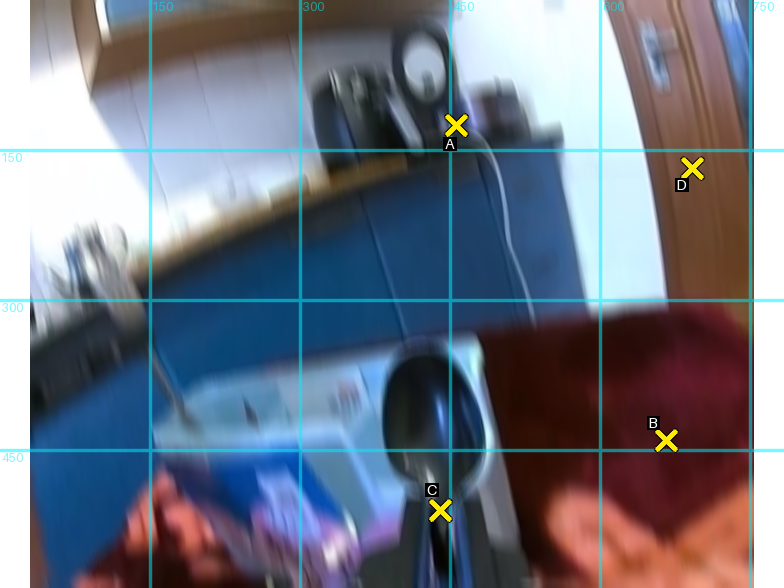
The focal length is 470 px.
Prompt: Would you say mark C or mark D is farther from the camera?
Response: mark D

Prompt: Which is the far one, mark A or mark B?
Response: mark A

